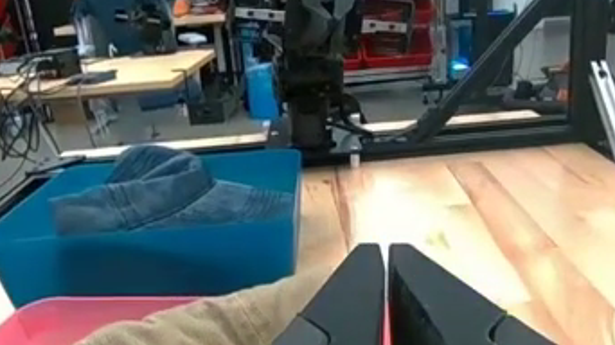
For this image, is the camera closer to the spot at pixel (214, 157) or not, when compared with the spot at pixel (457, 9)? Return a boolean.
true

Could you estimate how far the spot at pixel (180, 20) is from the camera, in cm?
351.0 cm

Depth comparison between the spot at pixel (54, 261) and the spot at pixel (387, 173): which is farther?
the spot at pixel (387, 173)

